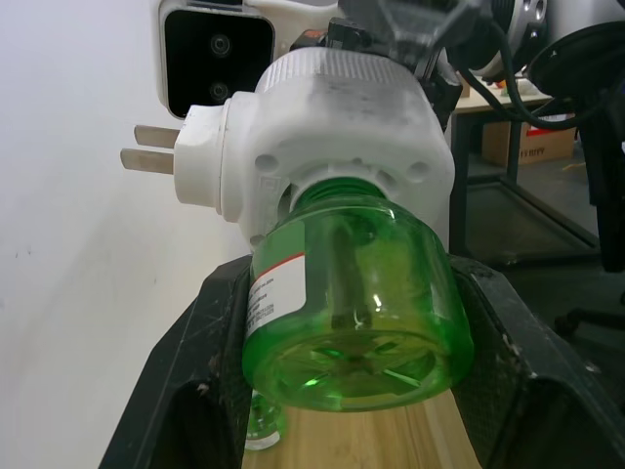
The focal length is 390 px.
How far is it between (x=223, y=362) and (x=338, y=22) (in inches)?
4.49

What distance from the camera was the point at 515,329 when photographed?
0.204 ft

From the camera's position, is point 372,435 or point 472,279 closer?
point 472,279

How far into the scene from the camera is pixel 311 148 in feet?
0.295

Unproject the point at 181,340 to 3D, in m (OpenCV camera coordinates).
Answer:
(-0.021, 0.017, 0.063)

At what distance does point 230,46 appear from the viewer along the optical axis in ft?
0.463

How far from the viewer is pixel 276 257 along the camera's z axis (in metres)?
0.071

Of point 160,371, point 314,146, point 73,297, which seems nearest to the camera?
point 160,371

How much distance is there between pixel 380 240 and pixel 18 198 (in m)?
0.255

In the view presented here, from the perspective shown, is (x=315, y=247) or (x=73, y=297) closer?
(x=315, y=247)

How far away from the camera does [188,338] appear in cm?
6.3

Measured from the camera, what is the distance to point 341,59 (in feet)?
0.358

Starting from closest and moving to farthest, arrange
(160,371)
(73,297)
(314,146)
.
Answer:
1. (160,371)
2. (314,146)
3. (73,297)

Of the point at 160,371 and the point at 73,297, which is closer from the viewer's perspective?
the point at 160,371

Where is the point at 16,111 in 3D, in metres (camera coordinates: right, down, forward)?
(-0.187, -0.078, 0.242)

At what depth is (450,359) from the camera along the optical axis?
67 millimetres

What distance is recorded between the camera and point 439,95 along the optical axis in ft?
0.395

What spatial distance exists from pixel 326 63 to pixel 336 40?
0.98 inches

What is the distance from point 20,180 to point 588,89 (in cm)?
38.6

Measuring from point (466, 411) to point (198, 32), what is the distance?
14.1 centimetres

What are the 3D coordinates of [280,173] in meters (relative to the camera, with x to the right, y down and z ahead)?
(-0.007, -0.015, 0.094)

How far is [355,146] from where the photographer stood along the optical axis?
0.091 meters

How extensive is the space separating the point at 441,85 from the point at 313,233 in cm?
7.7
